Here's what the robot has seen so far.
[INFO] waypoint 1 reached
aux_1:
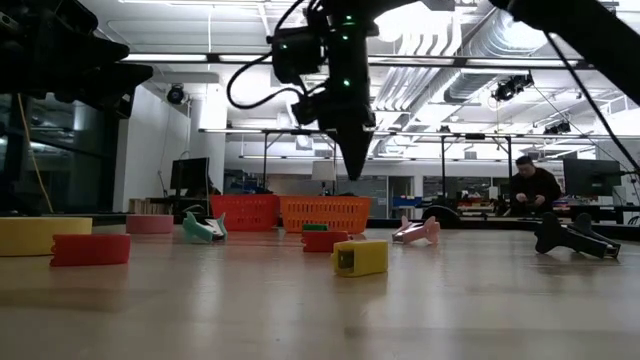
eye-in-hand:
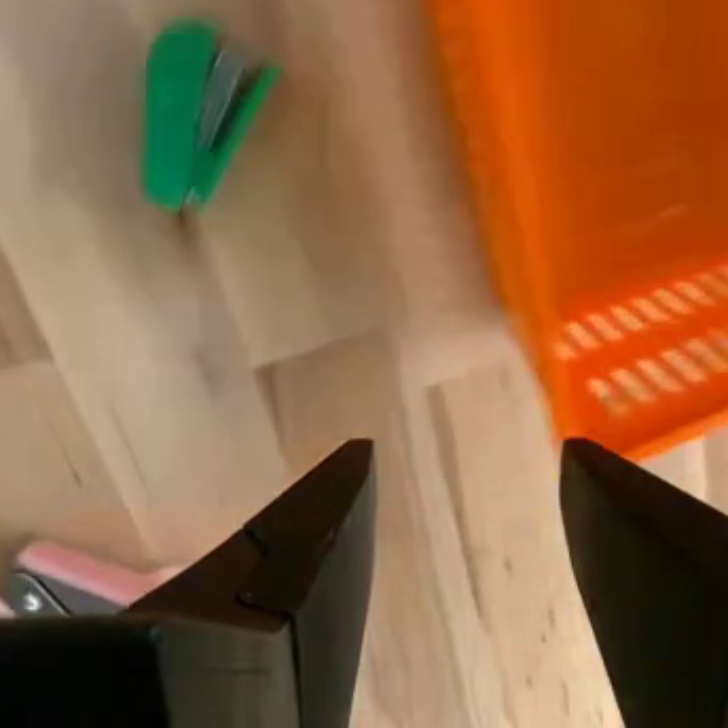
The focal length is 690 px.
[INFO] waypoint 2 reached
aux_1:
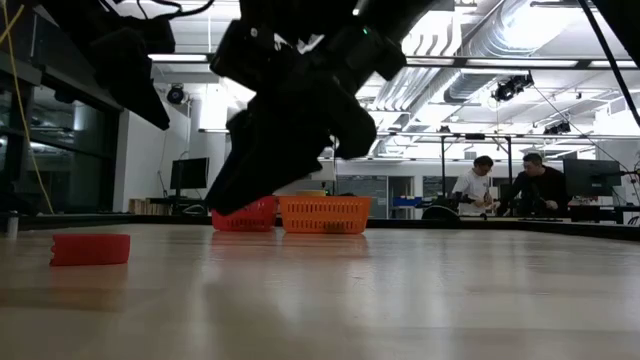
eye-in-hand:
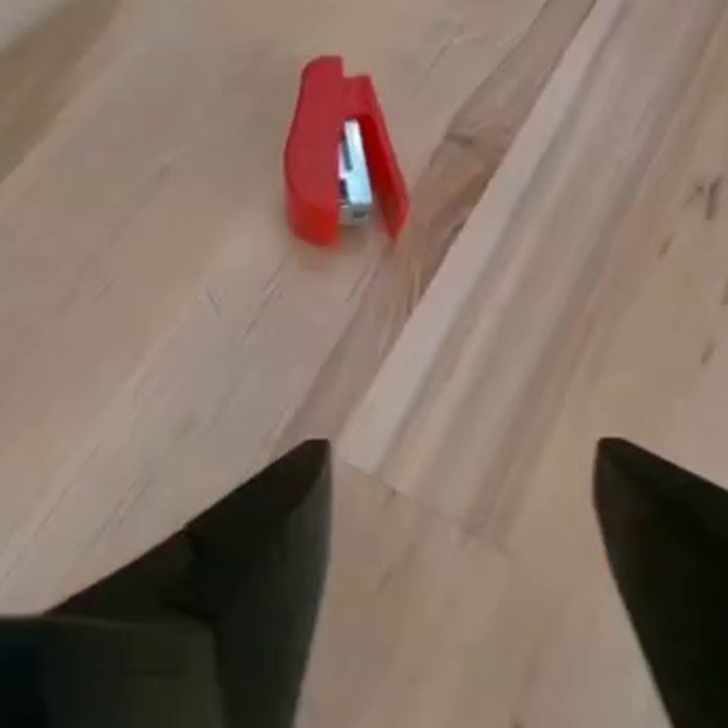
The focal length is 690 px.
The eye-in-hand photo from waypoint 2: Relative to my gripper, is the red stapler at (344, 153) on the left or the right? Horizontally, the red stapler at (344, 153) is offset from the gripper to the left.
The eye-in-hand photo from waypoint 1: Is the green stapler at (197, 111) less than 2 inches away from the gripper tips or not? no
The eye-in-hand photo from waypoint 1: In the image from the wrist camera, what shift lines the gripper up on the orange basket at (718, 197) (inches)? To point right at the orange basket at (718, 197), I need to shift 3.0 inches right and 1.1 inches up.
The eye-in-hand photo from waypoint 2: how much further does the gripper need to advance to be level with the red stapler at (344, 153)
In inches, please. The approach-axis offset between the TCP and the red stapler at (344, 153) is 2.2 inches.
